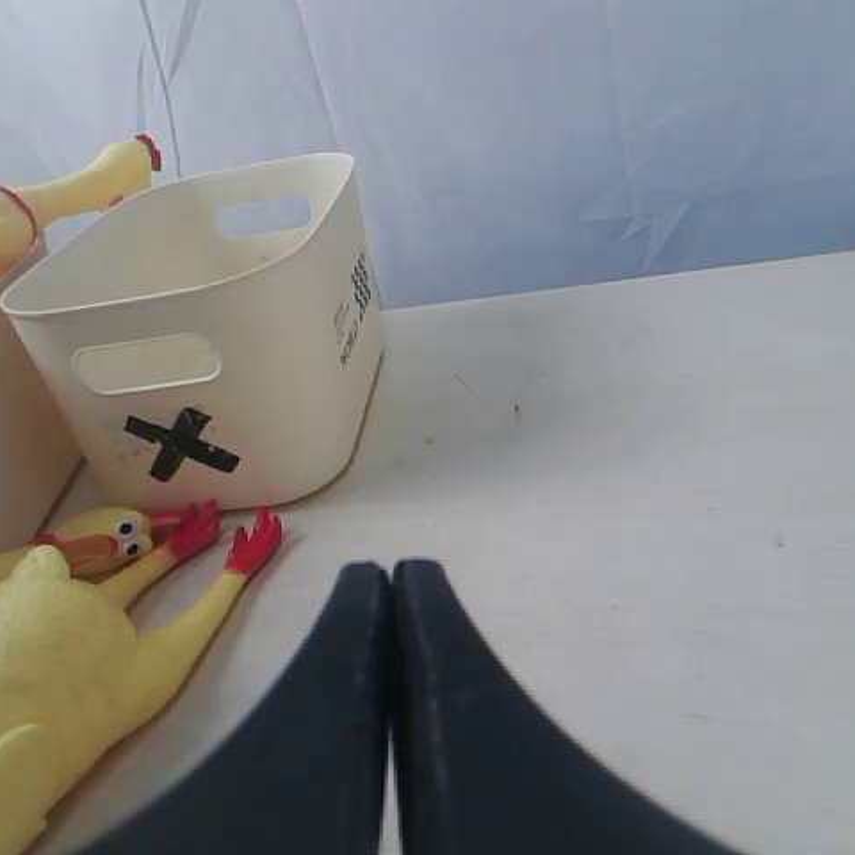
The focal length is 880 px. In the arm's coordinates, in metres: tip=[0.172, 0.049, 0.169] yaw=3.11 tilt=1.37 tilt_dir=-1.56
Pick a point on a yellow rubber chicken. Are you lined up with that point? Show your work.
Yellow rubber chicken: at (56, 677)
Spot straight below the gripper: below the picture
Error right in the picture ≈ -0.161 m
Error up in the picture ≈ 0.144 m
Picture right, in the arm's axes = (cos(yaw), sin(yaw)) = (cos(3.11), sin(3.11)) = (-1.000, 0.032)
Picture up, in the arm's axes = (-sin(yaw), cos(yaw)) = (-0.032, -1.000)
Move = error right × picture right + error up × picture up = -0.161 × (-1.000, 0.032) + 0.144 × (-0.032, -1.000) = (0.156, -0.149) m
Target = tip + move = (0.172, 0.049) + (0.156, -0.149) = (0.328, -0.100) m
Distance to move = √(0.156² + (-0.149)²) = 0.216 m
Lined up (within 0.02 m)? 0.216 ≥ 0.02, so no
